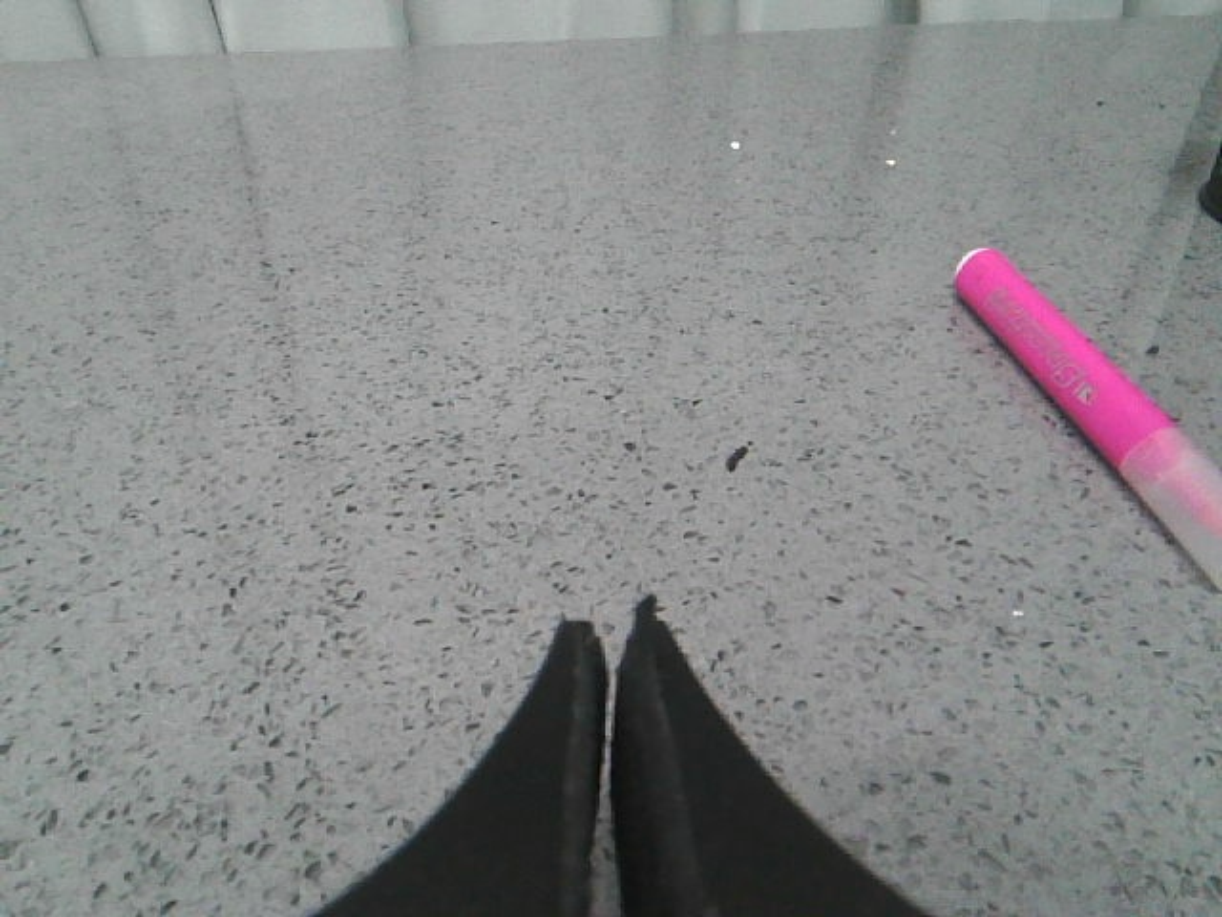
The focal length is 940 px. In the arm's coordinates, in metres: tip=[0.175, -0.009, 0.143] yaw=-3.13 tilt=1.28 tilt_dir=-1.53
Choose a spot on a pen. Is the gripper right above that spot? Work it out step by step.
Pen: pixel (1089, 392)
Spot straight below the gripper: (628, 867)
Gap right in the picture ~ 0.110 m
Gap up in the picture ~ 0.111 m
Picture right, in the arm's axes = (cos(yaw), sin(yaw)) = (cos(-3.13), sin(-3.13)) = (-1.000, -0.012)
Picture up, in the arm's axes = (-sin(yaw), cos(yaw)) = (0.012, -1.000)
Move = gap right * picture right + gap up * picture up = 0.110 * (-1.000, -0.012) + 0.111 * (0.012, -1.000) = (-0.109, -0.112) m
Target = tip + move = (0.175, -0.009) + (-0.109, -0.112) = (0.066, -0.121) m
Distance to move = sqrt((-0.109)**2 + (-0.112)**2) = 0.156 m
Lined up (within 0.02 m)? 0.156 >= 0.02, so no
